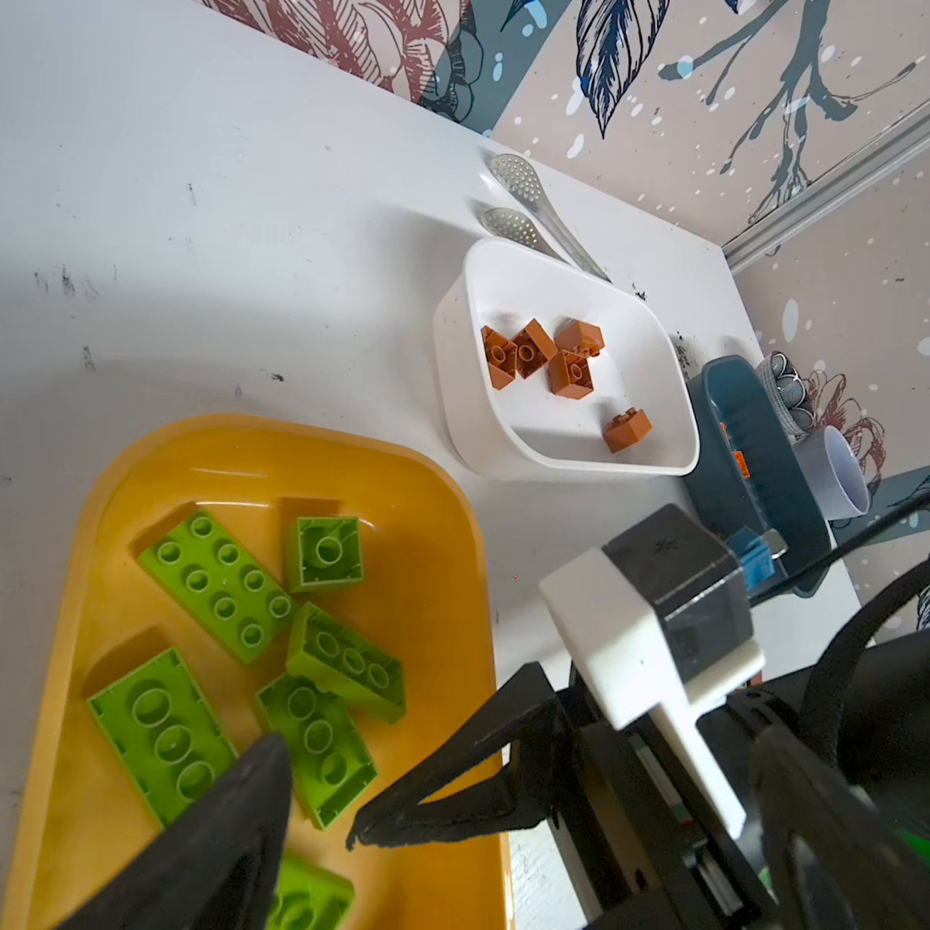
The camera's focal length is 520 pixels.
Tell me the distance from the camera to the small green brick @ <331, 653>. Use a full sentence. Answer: The small green brick @ <331, 653> sits 24.6 cm from the camera.
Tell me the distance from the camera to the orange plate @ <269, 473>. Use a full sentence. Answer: The orange plate sits 25.1 cm from the camera.
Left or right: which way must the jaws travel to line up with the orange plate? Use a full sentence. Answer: From the hand's current position, the orange plate is to the left.
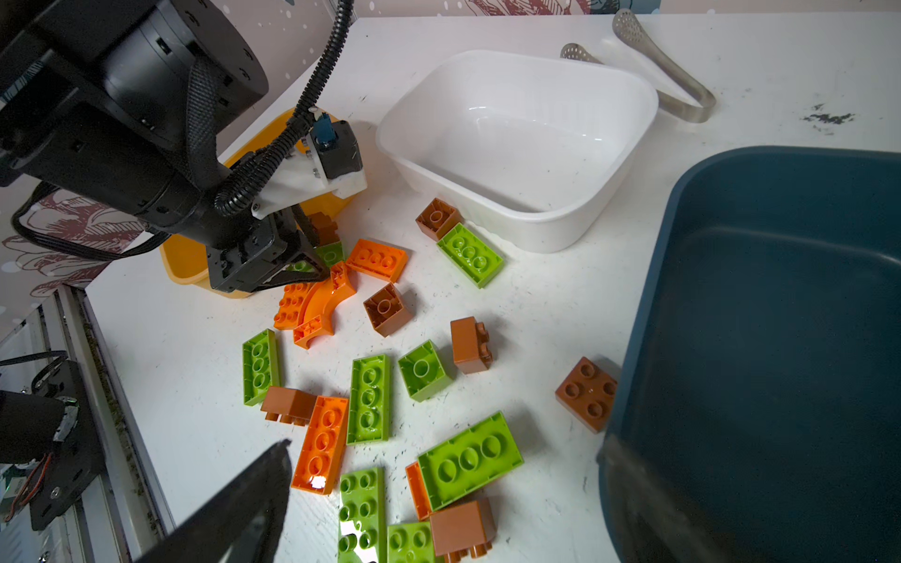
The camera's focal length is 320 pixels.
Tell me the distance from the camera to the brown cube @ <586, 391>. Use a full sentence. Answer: The brown cube @ <586, 391> sits 20.4 cm from the camera.
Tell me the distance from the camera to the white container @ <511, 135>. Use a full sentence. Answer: The white container sits 36.2 cm from the camera.
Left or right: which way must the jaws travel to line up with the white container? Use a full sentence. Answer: From the hand's current position, the white container is to the right.
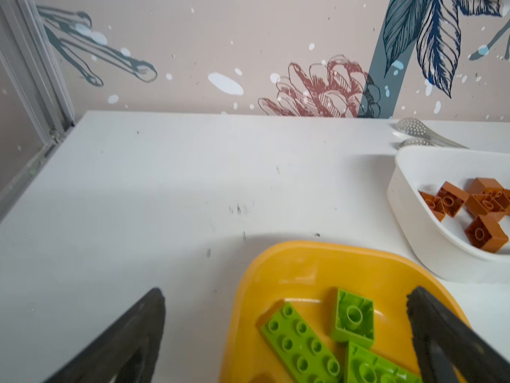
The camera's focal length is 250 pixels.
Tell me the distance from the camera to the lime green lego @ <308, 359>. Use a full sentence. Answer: The lime green lego @ <308, 359> sits 18.5 cm from the camera.
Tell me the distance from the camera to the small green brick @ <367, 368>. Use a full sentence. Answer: The small green brick @ <367, 368> sits 18.5 cm from the camera.
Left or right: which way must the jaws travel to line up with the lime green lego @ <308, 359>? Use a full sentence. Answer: From the hand's current position, the lime green lego @ <308, 359> is to the right.
